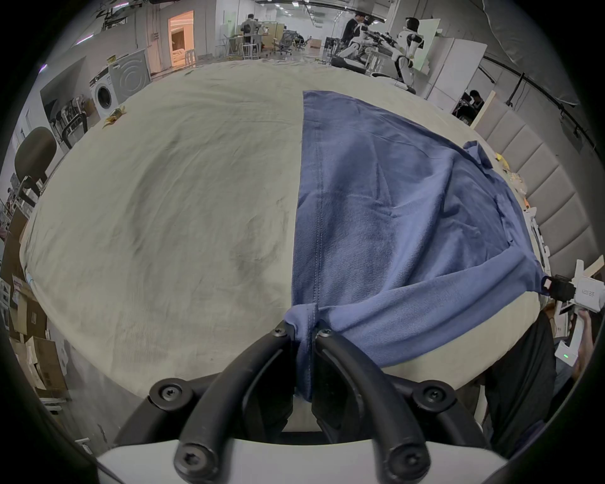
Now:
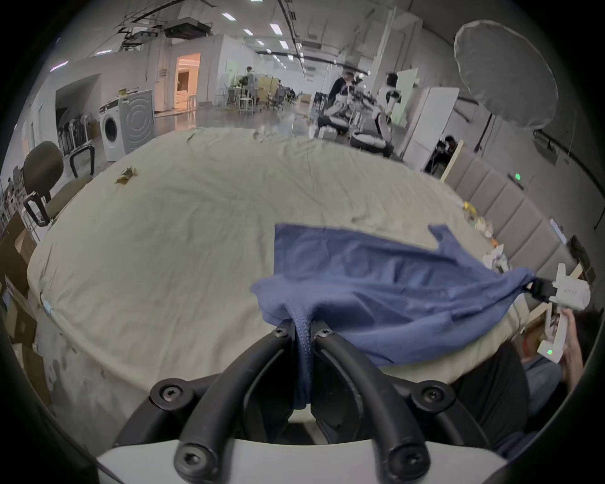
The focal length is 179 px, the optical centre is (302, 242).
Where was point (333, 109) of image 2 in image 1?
[348, 50]
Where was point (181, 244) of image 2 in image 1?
[165, 153]
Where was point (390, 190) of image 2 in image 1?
[426, 118]
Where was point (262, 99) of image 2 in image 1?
[268, 46]
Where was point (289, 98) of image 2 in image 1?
[297, 43]
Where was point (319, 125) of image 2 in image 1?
[333, 66]
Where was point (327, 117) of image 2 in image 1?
[341, 58]
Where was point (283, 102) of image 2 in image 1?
[291, 47]
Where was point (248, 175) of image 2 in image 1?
[258, 85]
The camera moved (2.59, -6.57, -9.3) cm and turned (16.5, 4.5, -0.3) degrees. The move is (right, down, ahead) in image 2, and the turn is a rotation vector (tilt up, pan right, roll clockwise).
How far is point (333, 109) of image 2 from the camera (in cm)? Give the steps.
Same point in image 1: (348, 50)
Lens distortion: too large to triangulate
Depth by eye ≈ 316.2 cm
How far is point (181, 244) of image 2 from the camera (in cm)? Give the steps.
Same point in image 1: (165, 153)
Lens distortion: too large to triangulate
Depth by eye ≈ 26.4 cm
